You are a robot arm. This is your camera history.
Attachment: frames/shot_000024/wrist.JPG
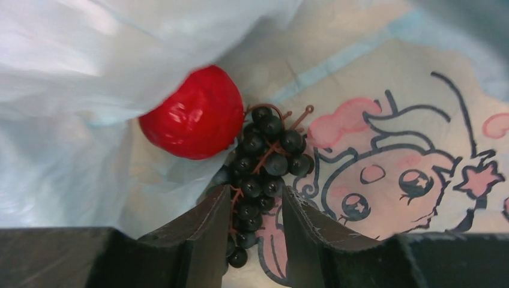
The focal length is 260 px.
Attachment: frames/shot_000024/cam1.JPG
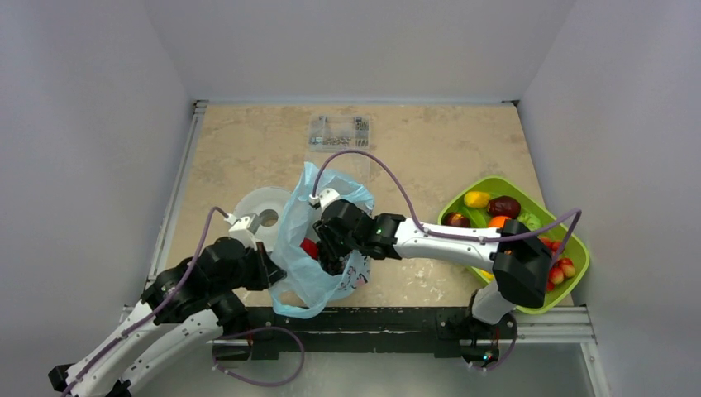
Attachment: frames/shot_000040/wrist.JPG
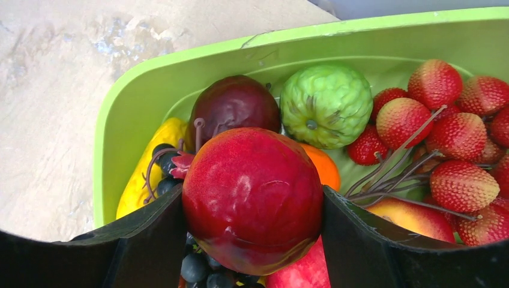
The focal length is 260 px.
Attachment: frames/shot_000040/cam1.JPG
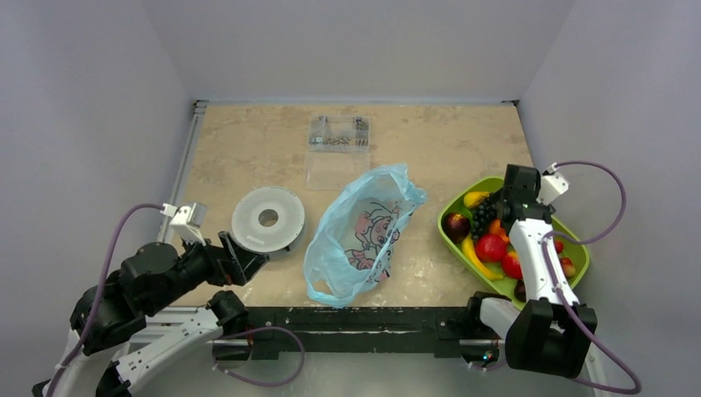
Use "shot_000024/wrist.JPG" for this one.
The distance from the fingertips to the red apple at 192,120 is 5.5 cm.
